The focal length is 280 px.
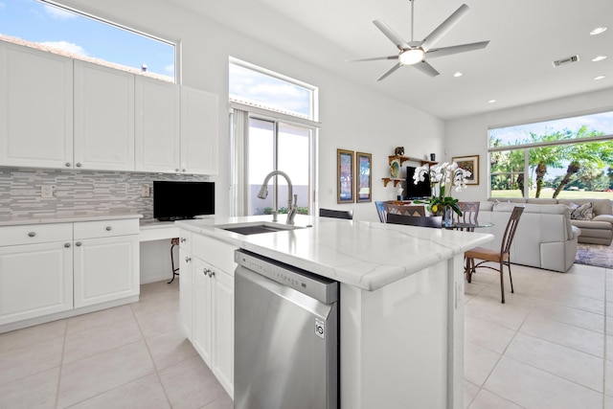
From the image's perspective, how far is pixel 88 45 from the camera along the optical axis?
286cm

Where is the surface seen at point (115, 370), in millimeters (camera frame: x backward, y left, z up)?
(-1695, 1178, -1021)

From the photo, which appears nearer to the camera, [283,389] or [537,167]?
[283,389]

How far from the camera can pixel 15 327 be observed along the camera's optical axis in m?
2.16

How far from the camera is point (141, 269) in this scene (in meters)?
3.20

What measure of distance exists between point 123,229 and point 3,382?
128cm

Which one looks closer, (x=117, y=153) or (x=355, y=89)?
(x=117, y=153)

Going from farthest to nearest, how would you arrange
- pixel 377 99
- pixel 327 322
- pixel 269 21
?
pixel 377 99, pixel 269 21, pixel 327 322

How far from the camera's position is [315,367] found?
806 mm

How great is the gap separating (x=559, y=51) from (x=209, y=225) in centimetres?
561

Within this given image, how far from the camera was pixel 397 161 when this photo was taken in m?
6.39

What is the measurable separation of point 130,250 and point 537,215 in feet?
16.3

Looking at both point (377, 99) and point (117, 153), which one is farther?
point (377, 99)

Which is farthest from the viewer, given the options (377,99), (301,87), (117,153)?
(377,99)

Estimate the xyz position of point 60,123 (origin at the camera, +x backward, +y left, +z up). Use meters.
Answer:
(-2.41, 2.15, 0.71)

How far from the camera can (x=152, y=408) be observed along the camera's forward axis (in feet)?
4.61

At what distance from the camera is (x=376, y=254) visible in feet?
2.95

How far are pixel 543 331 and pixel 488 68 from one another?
14.5ft

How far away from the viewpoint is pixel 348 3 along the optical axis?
309 cm

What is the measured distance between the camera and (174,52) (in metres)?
3.34

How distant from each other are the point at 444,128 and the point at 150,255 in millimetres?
8343

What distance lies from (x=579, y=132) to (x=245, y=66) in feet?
24.7

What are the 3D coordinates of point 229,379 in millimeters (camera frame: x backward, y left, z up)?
(-1351, 379, -861)
